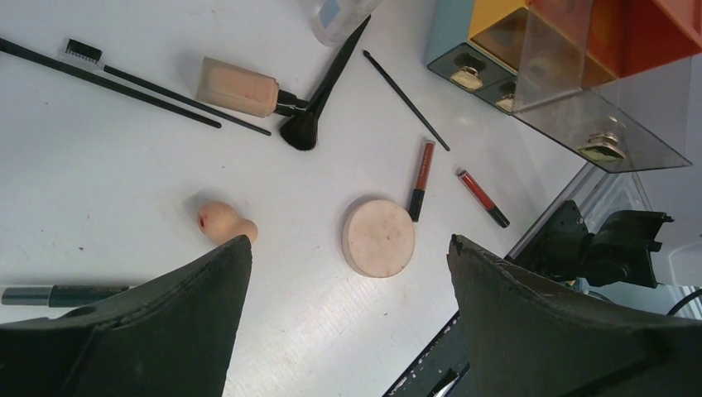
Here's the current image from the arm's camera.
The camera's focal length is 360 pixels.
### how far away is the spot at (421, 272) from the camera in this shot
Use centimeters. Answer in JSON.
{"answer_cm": 43.1}

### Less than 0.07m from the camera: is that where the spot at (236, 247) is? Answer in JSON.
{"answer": false}

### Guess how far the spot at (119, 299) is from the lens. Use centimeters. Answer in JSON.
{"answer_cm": 8.3}

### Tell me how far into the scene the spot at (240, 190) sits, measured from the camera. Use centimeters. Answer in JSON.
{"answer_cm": 34.2}

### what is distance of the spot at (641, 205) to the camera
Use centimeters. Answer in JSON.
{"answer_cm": 67.3}

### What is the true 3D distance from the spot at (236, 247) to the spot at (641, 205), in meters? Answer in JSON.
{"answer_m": 0.806}

